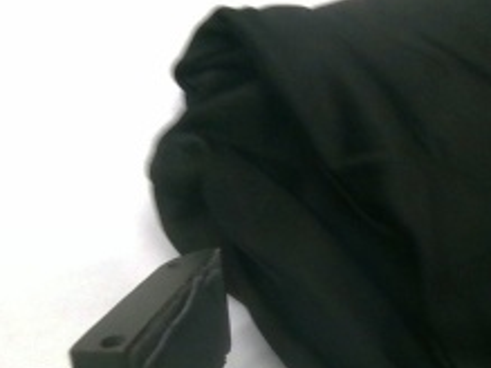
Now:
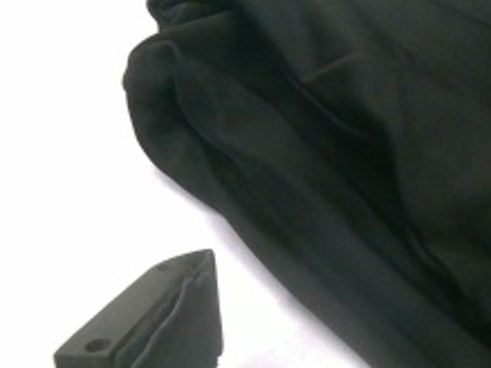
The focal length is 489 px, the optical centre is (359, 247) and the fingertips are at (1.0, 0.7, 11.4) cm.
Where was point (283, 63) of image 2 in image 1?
[310, 144]
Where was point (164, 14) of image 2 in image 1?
[191, 82]
